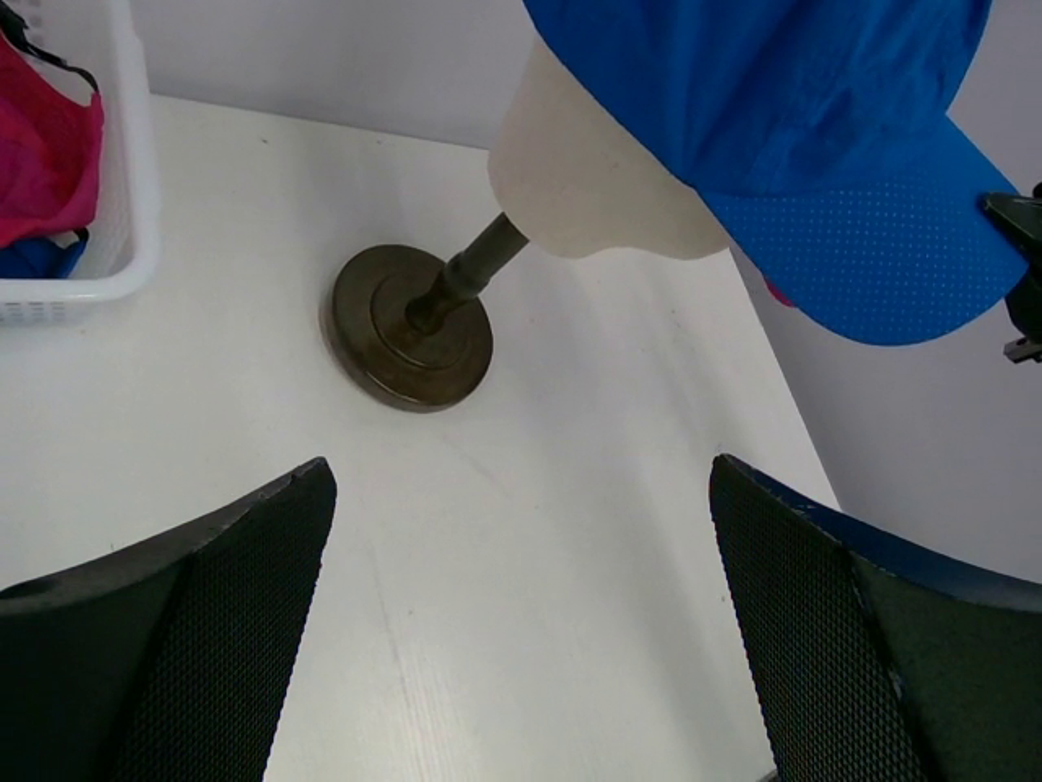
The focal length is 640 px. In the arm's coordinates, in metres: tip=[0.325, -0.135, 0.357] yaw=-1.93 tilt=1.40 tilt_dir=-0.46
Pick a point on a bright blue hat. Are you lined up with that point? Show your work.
Bright blue hat: pixel (793, 109)
Going straight down, the gripper lands at: (257, 642)
Offset right in the image ≈ 0.119 m
Offset up in the image ≈ 0.178 m
Image right, in the arm's axes = (cos(yaw), sin(yaw)) = (cos(-1.93), sin(-1.93)) = (-0.352, -0.936)
Image up, in the arm's axes = (-sin(yaw), cos(yaw)) = (0.936, -0.352)
Move = offset right × image right + offset up × image up = 0.119 × (-0.352, -0.936) + 0.178 × (0.936, -0.352) = (0.125, -0.174) m
Target = tip + move = (0.325, -0.135) + (0.125, -0.174) = (0.450, -0.309) m
Distance to move = √(0.125² + (-0.174)²) = 0.214 m
Lined up (within 0.02 m)? 0.214 ≥ 0.02, so no
